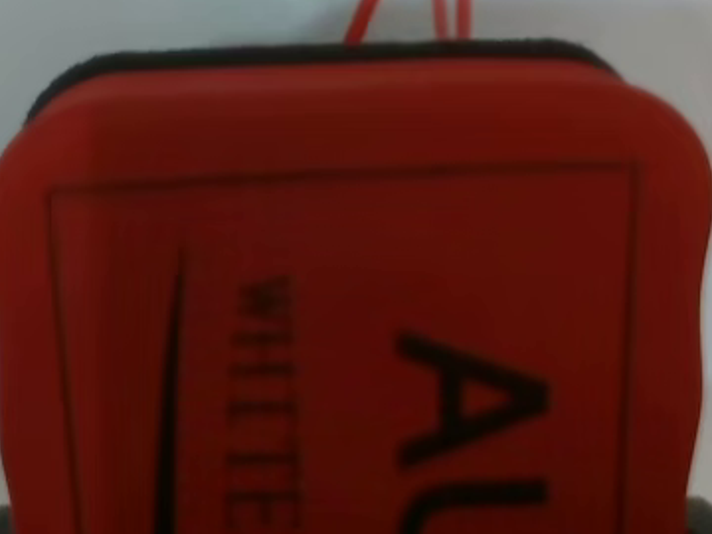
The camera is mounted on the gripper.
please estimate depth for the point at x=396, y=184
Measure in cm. Around 8.5 cm.
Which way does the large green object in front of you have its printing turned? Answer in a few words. It's red, not green; printing is sideways.
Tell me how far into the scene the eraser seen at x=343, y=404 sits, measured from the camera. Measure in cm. Around 8.8 cm.
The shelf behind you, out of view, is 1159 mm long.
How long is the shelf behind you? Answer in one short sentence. The shelf behind me is 1159 mm long.
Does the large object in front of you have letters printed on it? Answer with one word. Yes
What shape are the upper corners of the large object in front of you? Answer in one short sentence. The upper corners are rounded.
